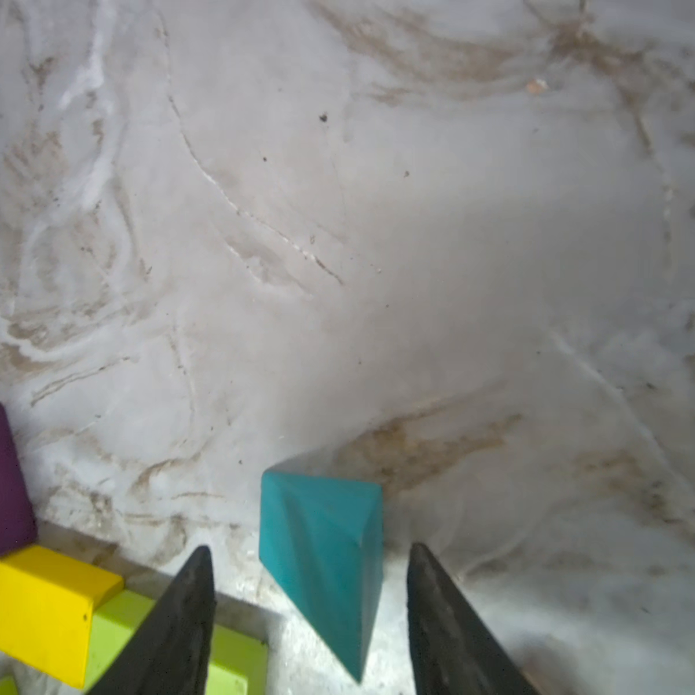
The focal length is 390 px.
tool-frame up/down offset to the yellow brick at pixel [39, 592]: Down 5 centimetres.
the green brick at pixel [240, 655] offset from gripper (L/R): Left 2 centimetres.
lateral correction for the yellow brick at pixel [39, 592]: Left.
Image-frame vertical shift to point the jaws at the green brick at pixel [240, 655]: Down.
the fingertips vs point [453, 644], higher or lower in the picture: Higher.
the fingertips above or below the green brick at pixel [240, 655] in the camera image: Above.
